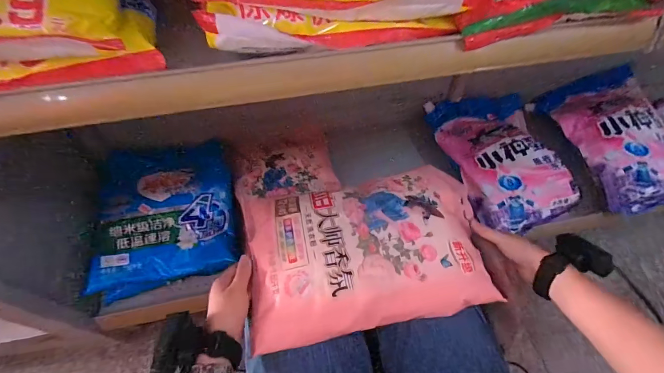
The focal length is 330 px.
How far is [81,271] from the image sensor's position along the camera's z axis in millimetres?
615

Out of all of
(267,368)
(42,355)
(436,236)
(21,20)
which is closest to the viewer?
(21,20)

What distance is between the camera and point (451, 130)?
882 mm

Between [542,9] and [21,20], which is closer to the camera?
[21,20]

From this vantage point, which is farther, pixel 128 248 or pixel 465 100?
pixel 465 100

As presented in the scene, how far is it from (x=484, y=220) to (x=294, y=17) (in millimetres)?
598

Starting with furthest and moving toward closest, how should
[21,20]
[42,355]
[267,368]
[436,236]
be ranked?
[42,355]
[436,236]
[267,368]
[21,20]

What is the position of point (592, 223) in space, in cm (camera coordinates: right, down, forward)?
(61.2, 8.7, 75.4)

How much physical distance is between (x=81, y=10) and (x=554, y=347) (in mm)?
1005

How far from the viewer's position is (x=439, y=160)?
2.706 ft

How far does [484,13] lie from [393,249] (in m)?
0.294

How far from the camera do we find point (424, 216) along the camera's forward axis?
0.471m

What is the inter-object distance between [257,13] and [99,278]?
57.6 cm

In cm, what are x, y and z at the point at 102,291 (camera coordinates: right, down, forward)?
(-42.2, 19.5, 62.2)

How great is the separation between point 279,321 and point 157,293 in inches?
15.97

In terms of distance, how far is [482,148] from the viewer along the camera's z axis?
0.826 m

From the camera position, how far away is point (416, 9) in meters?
0.355

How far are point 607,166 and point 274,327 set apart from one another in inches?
31.67

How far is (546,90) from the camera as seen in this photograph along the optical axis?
0.932 m

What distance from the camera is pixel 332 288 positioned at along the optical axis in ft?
1.334

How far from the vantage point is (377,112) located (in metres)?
0.854

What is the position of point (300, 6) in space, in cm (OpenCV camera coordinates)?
(-3.0, -17.4, 32.7)

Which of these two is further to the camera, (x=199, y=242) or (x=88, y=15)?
(x=199, y=242)
